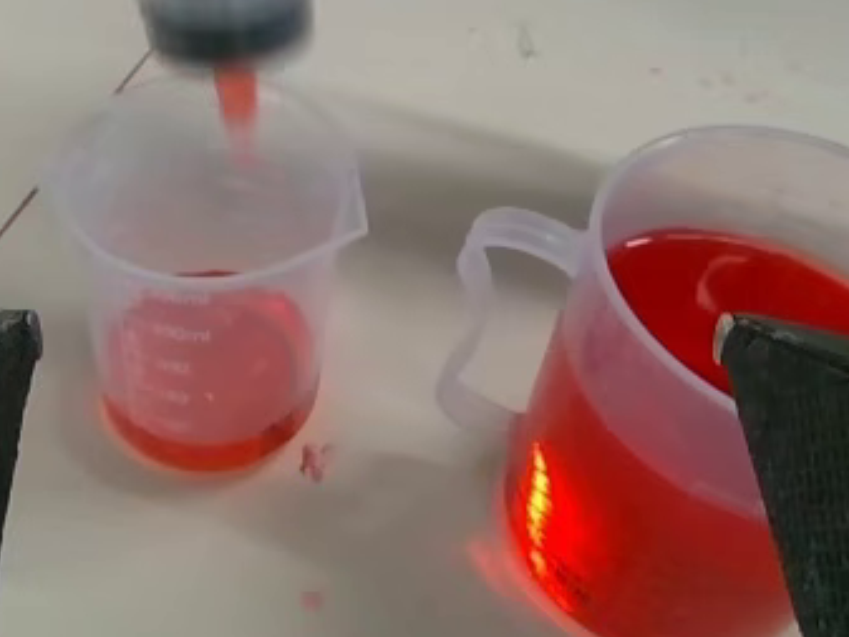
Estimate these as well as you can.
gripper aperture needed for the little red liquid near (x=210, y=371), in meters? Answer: My estimate is 0.059 meters.
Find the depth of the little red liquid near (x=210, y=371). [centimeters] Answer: Roughly 26.3 centimeters from the viewpoint.
